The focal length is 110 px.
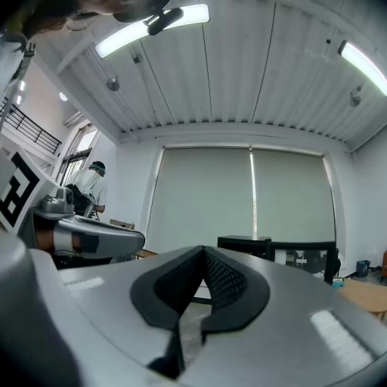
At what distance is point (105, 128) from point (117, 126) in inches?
12.86

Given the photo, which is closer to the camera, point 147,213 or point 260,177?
point 260,177

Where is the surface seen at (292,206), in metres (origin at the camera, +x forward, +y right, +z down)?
(1.470, 1.614, 0.227)

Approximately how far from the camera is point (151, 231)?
1.837 m

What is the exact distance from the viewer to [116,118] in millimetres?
1833

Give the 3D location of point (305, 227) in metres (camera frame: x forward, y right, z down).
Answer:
(1.334, 1.824, 0.585)

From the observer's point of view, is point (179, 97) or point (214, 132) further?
point (214, 132)

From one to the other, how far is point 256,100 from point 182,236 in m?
2.374

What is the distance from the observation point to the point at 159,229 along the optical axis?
5.964ft

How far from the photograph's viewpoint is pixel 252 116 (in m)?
1.564

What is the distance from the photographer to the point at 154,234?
5.942 ft

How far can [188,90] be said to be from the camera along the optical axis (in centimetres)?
132.8

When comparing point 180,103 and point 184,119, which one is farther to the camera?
point 184,119

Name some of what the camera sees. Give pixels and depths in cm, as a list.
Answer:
- fridge [245,245]: 76.1 cm

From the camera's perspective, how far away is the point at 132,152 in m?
2.136

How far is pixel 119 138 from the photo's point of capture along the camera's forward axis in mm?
2221

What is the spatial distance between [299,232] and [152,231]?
2432mm

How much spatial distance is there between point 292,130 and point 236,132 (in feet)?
3.678
